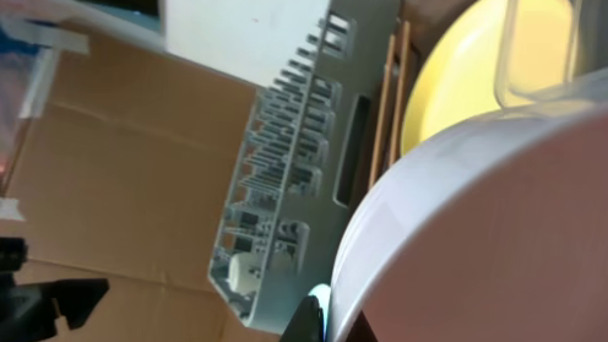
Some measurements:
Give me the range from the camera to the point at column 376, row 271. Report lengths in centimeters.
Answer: Roughly 6.8 cm.
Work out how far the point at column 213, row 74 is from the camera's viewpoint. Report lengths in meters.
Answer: Roughly 1.159 m from the viewpoint.
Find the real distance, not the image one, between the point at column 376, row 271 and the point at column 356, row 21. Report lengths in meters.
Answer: Straight line: 0.523 m.
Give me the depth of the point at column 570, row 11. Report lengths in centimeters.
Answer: Looks like 24.6 cm.
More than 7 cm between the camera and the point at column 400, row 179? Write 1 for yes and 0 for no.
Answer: 1
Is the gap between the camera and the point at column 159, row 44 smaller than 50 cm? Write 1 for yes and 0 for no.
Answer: 0
